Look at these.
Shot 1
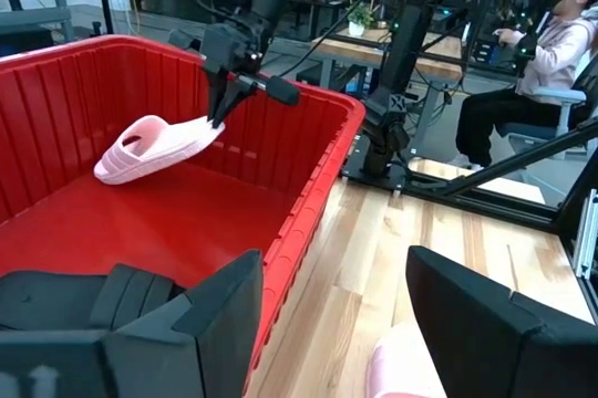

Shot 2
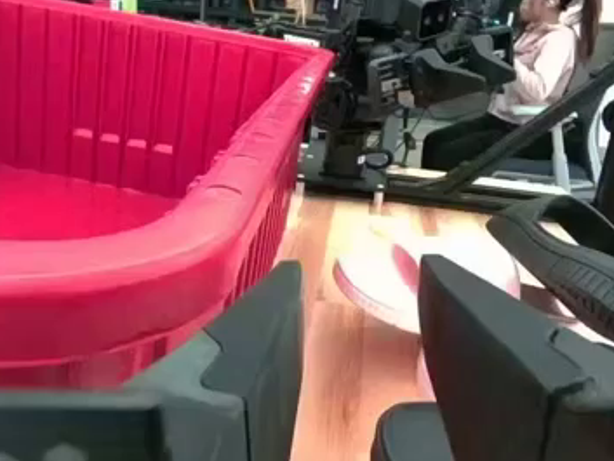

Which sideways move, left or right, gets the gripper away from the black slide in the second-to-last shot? right
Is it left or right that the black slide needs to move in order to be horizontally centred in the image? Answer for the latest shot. left
